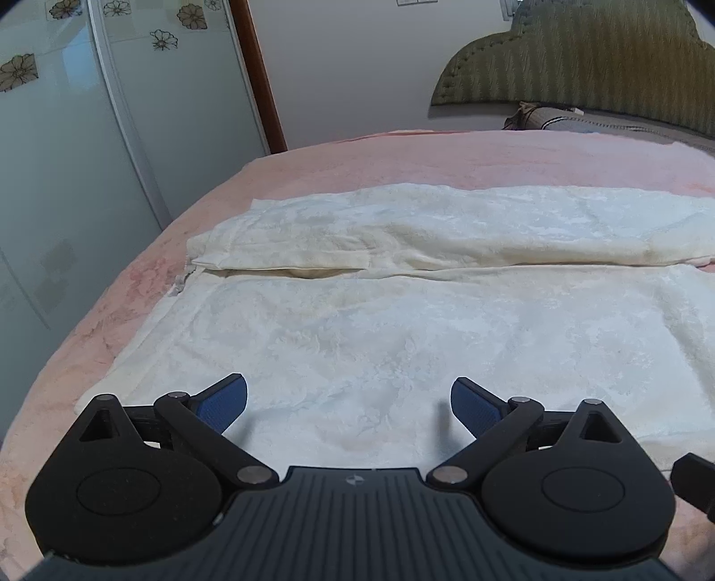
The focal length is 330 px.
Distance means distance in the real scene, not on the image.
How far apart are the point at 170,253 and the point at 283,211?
171 mm

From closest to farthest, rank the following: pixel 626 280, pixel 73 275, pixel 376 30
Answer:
pixel 626 280
pixel 73 275
pixel 376 30

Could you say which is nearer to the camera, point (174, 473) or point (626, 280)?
point (174, 473)

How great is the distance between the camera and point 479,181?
1.331 ft

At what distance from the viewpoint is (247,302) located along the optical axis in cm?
26.3

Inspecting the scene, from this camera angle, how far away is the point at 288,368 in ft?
0.679

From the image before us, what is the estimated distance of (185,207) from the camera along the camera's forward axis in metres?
0.936

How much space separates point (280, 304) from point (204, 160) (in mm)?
1025

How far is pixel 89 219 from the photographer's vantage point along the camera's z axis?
1.910 ft

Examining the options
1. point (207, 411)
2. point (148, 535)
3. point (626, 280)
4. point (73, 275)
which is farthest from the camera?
point (73, 275)

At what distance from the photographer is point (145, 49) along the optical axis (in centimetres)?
65.5

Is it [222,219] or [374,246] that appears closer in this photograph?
[374,246]

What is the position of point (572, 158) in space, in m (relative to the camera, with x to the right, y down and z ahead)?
(0.373, -0.240, 0.442)

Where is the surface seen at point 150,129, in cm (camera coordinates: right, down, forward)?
(-60.0, -50.1, 75.2)

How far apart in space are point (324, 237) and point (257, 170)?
0.434 metres

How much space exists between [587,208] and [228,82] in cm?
140.6

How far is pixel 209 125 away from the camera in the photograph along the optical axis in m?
1.028

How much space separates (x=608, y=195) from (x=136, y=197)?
996 millimetres

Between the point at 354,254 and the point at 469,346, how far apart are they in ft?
0.418

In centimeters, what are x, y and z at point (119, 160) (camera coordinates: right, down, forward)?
(-61.2, -36.3, 65.4)

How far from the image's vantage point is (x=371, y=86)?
124.9 centimetres

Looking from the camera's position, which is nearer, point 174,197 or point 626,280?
point 626,280

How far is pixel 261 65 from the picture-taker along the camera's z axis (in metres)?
1.227
